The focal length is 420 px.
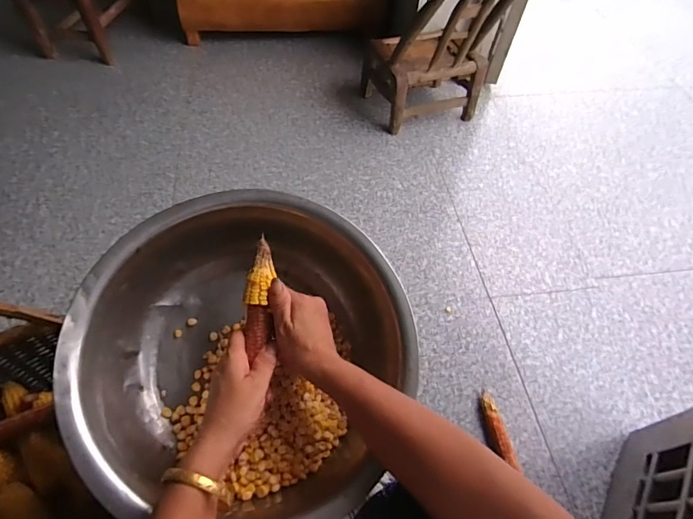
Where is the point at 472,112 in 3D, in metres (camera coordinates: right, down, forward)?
(0.404, -0.472, 1.338)

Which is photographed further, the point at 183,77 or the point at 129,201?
the point at 183,77

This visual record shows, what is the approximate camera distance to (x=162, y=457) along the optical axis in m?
0.45

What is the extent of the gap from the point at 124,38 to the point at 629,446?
6.155ft

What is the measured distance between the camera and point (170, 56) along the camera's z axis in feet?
4.69

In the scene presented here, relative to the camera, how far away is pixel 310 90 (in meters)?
1.40

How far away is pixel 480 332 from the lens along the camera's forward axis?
38.68 inches

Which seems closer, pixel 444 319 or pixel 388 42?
pixel 444 319

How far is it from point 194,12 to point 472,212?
113.4 cm

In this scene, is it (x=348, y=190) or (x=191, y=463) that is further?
(x=348, y=190)

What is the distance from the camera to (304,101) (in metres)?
1.37

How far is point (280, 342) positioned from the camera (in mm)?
429

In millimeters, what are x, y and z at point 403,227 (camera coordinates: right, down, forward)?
(150, -88, 1130)

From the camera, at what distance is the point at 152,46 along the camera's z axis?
146.1 centimetres

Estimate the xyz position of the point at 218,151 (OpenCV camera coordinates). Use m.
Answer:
(-0.379, -0.319, 1.217)

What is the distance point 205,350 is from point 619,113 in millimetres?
1512

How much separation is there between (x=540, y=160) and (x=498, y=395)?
2.503 feet

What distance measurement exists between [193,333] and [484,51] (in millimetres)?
1274

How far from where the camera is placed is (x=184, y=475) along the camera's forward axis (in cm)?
34.5

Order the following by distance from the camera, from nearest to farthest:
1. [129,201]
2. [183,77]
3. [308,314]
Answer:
[308,314], [129,201], [183,77]

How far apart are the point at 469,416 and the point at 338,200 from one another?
62.0cm

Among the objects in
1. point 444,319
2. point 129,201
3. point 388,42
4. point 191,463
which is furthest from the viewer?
point 388,42

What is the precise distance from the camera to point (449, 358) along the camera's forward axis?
0.94 m
